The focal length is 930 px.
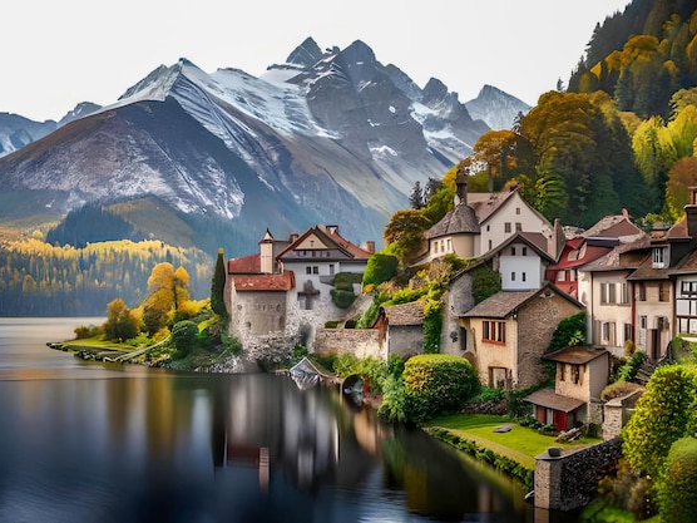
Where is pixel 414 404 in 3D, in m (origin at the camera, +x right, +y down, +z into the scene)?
(3.71, 8.06, 52.37)

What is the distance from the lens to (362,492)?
37.4 m

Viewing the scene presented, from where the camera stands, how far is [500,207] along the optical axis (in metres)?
75.3

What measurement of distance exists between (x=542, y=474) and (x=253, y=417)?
2587 centimetres

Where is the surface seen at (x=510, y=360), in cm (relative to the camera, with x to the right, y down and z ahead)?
(883, 539, 5050)

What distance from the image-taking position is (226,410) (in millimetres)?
59000

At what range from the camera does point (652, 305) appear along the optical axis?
43562 millimetres

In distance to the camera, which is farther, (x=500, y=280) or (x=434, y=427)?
(x=500, y=280)

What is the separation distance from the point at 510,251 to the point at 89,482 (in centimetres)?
3221

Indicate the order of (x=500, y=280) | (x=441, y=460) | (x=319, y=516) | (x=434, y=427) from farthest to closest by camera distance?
(x=500, y=280), (x=434, y=427), (x=441, y=460), (x=319, y=516)

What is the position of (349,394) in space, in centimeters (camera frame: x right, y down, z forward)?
(5, 965, 6744)

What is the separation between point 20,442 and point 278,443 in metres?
13.3

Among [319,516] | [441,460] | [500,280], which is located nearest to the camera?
[319,516]

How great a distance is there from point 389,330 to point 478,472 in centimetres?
2175

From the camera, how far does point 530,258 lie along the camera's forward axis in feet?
203

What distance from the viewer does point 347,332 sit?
73.3 meters

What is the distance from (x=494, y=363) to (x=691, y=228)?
14.8 metres

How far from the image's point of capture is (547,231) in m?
76.7

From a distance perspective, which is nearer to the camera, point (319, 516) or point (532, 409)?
point (319, 516)

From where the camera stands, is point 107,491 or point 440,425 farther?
point 440,425

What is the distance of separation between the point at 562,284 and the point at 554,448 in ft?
96.6

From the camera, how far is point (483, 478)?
3825 centimetres

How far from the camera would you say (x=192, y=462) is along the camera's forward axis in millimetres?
43094
